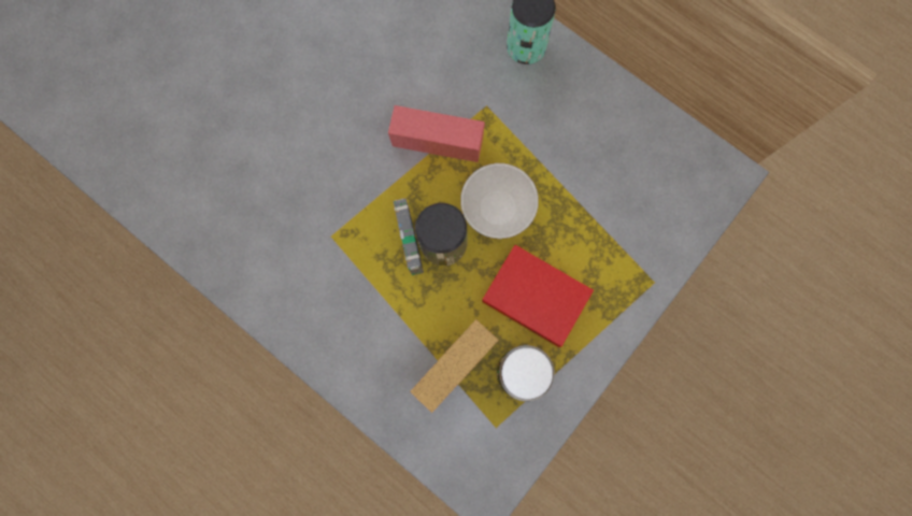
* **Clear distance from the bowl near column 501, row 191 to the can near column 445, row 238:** 8 mm
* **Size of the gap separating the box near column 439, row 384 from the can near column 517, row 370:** 21 mm
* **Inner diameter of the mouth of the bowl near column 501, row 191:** 112 mm
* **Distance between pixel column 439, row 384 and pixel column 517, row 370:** 119 mm
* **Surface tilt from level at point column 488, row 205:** 0 deg
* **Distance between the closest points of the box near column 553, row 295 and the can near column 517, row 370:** 26 mm
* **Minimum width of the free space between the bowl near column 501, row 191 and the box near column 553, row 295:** 14 mm
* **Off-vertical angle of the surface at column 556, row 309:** 90 deg
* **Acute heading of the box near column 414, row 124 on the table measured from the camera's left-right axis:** 11 deg
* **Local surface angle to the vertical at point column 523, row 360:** 90 deg
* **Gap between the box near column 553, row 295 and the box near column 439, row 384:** 40 mm
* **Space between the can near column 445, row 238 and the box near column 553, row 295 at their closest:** 61 mm
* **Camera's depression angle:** 80 deg
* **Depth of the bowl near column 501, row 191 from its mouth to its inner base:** 42 mm
